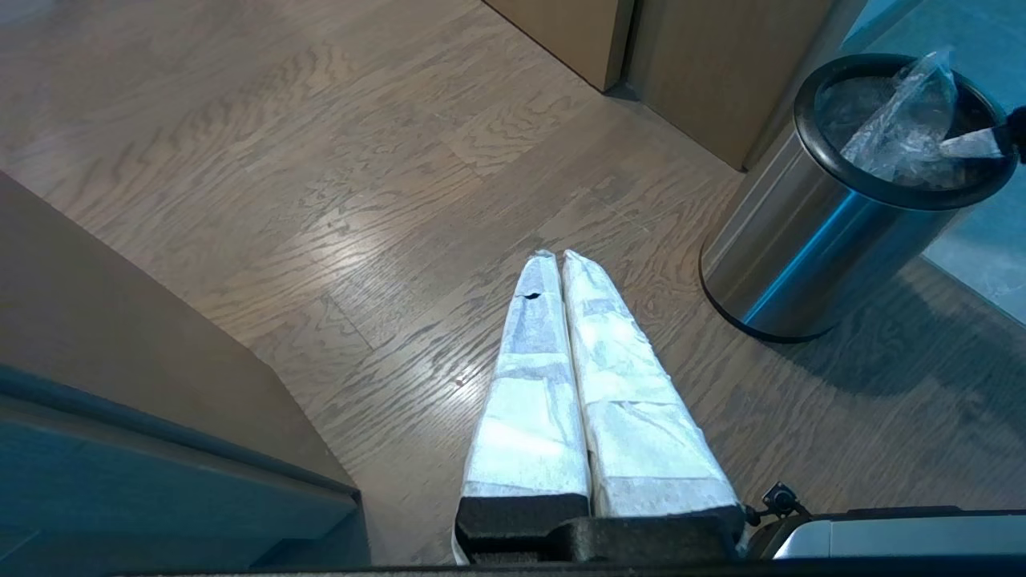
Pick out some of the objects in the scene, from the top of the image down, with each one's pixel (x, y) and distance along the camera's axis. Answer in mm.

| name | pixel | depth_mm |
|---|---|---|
| wooden cabinet | [590, 37] | 933 |
| wooden cabinet | [719, 71] | 815 |
| clear plastic bag | [900, 142] | 541 |
| stainless steel trash can | [809, 236] | 577 |
| wooden cabinet | [137, 434] | 300 |

